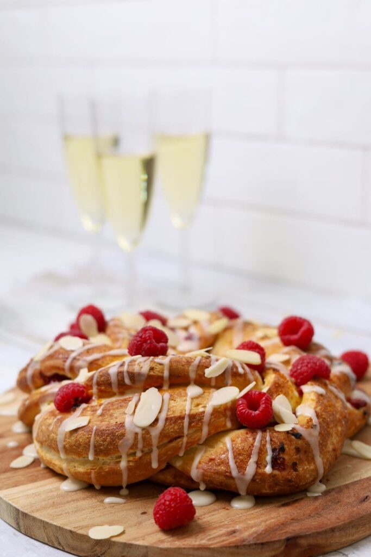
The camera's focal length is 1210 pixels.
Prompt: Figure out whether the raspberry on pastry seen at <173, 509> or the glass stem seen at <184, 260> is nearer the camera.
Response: the raspberry on pastry

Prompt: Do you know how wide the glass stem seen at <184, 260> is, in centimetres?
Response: approx. 0.9 cm

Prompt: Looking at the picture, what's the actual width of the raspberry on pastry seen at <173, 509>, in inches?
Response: approx. 0.8 in

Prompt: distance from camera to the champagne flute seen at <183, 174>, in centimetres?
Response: approx. 101.7 cm

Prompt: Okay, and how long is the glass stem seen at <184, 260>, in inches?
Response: approx. 2.2 in

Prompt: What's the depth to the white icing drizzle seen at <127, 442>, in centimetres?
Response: approx. 69.4 cm

